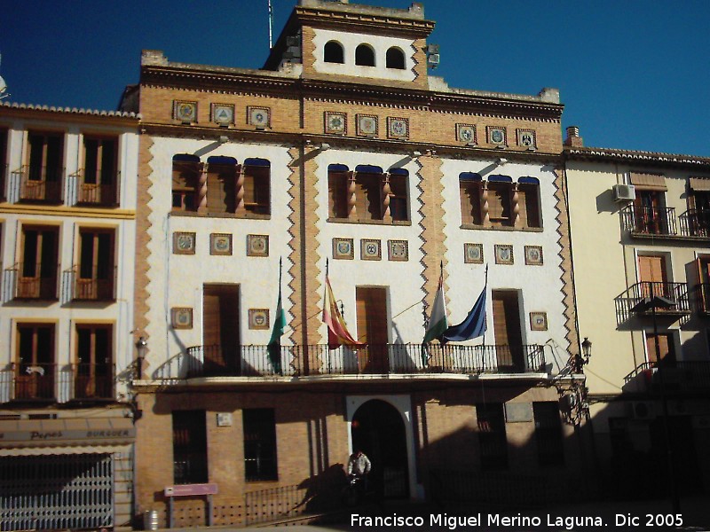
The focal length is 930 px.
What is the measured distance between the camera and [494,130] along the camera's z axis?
28.2m

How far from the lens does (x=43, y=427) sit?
71.4 feet

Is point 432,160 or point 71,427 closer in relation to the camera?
point 71,427

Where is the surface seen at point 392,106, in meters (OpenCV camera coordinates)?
(1.11, -4.69, 27.27)

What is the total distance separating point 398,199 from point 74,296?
31.2ft

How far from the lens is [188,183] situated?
82.7ft

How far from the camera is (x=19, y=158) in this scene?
2366cm

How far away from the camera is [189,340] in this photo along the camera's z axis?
23.9m

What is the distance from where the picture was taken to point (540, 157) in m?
28.4

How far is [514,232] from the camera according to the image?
2755 cm

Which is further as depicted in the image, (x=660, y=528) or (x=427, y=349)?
(x=427, y=349)

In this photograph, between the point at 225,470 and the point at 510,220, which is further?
the point at 510,220

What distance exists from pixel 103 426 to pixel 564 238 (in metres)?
14.4

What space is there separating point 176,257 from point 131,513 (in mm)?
6540

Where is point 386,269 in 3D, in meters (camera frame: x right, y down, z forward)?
(0.88, 0.09, 25.98)

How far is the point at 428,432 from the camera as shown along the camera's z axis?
988 inches

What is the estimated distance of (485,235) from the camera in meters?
27.3

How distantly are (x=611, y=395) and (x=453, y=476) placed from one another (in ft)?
18.8

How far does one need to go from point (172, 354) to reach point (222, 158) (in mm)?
5599

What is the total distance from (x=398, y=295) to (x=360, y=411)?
133 inches

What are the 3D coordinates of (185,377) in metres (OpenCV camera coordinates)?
(-4.32, 2.83, 23.55)
